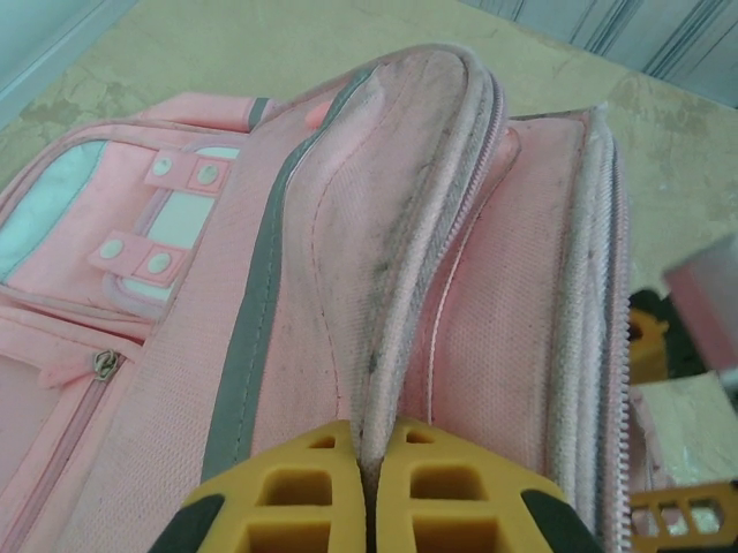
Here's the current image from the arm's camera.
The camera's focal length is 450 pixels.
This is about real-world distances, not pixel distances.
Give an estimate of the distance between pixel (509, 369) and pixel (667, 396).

323 millimetres.

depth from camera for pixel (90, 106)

389 millimetres.

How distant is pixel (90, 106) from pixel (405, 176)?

393 millimetres.

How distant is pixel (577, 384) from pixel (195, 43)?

475 millimetres.

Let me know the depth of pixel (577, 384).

82 millimetres.

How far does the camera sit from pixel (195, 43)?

434 millimetres.

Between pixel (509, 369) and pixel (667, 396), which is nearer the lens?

Pixel (509, 369).

